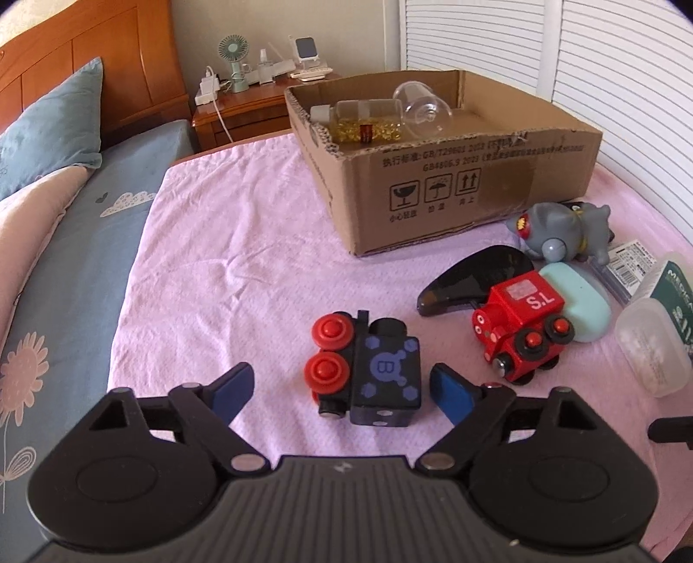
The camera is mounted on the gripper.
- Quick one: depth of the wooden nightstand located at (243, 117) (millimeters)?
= 758
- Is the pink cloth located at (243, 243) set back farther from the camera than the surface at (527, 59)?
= no
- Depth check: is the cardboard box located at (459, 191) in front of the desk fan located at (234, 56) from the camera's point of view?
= yes
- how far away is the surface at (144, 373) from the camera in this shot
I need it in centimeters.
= 16.9
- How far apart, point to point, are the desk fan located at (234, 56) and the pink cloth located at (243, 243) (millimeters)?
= 936
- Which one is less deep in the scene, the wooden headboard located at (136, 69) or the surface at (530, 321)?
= surface at (530, 321)
